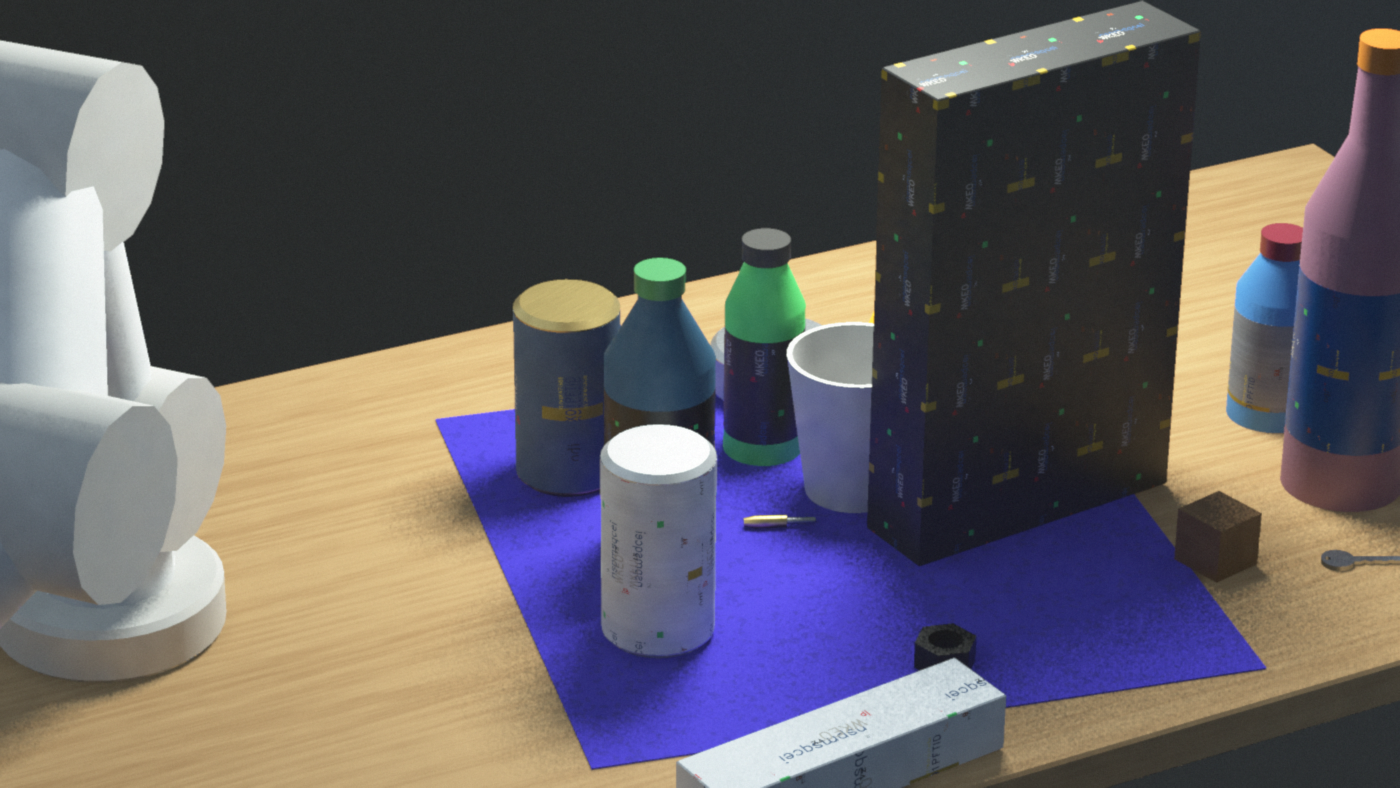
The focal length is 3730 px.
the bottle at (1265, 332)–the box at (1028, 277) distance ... 0.24 m
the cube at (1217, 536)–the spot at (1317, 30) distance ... 3.18 m
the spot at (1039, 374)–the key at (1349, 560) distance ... 0.22 m
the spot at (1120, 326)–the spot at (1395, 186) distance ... 0.18 m
